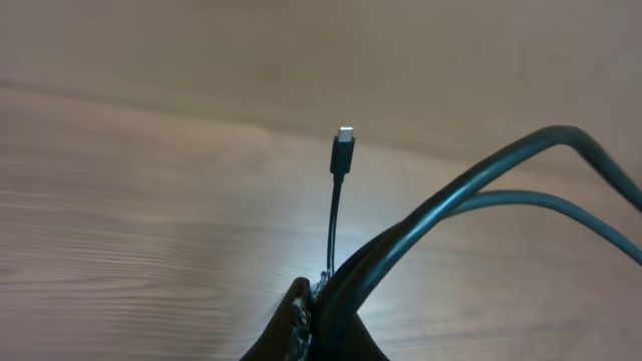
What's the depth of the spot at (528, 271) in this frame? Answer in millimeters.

about 528 millimeters

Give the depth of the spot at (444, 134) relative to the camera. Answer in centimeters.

about 51.7 centimeters

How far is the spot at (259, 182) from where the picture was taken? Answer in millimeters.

about 507 millimeters

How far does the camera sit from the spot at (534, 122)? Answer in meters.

about 0.467 meters

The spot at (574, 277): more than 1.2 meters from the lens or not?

no

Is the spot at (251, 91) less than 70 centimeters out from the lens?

yes

